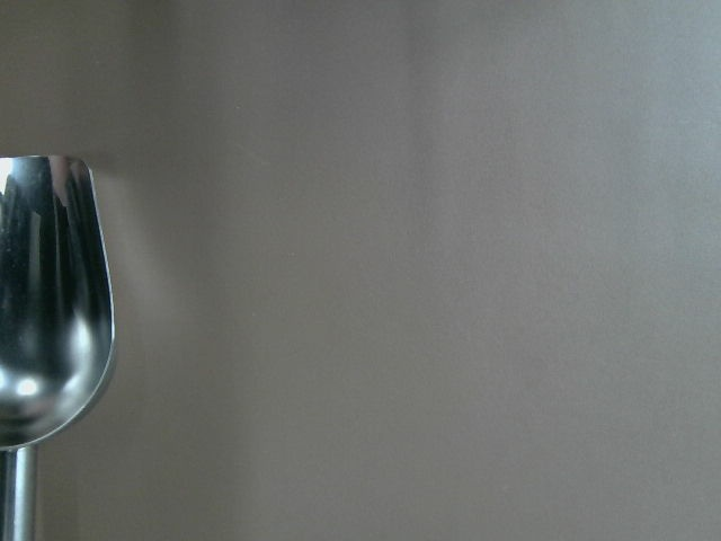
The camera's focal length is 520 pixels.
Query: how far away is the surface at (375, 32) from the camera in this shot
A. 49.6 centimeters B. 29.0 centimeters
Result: B
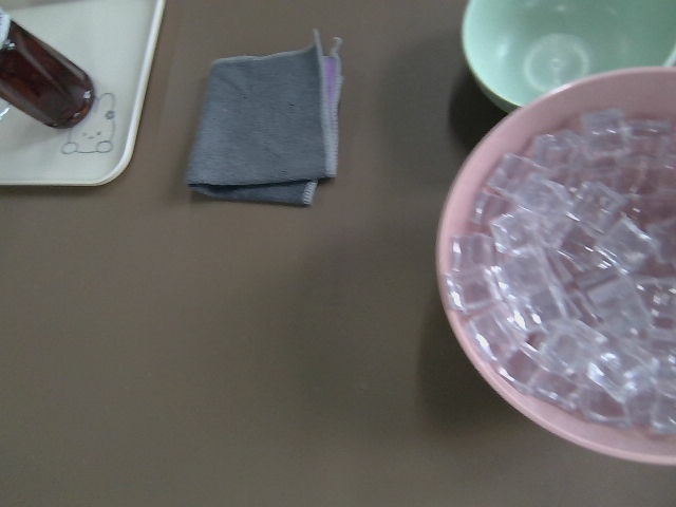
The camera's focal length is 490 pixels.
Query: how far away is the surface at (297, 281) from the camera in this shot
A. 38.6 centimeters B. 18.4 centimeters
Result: A
